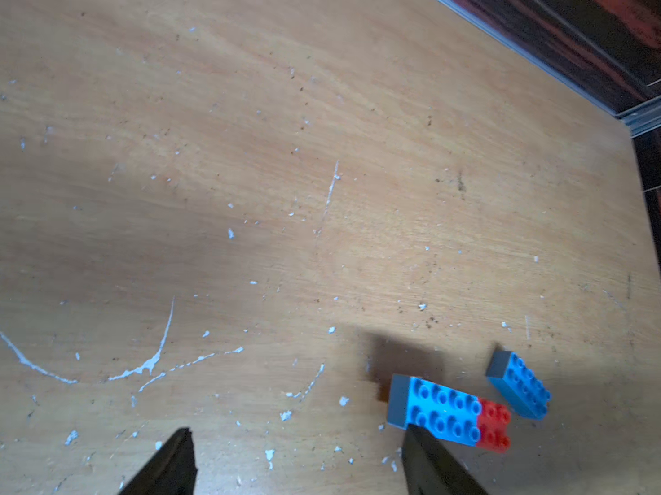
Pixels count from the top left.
How far forward, along the gripper's axis, is the light blue brick at 426,404 from the tips of the jaws, in inches?
Answer: 3.2 inches
Checking alignment with the light blue brick at 426,404: does the arm go left or right?
Answer: Right
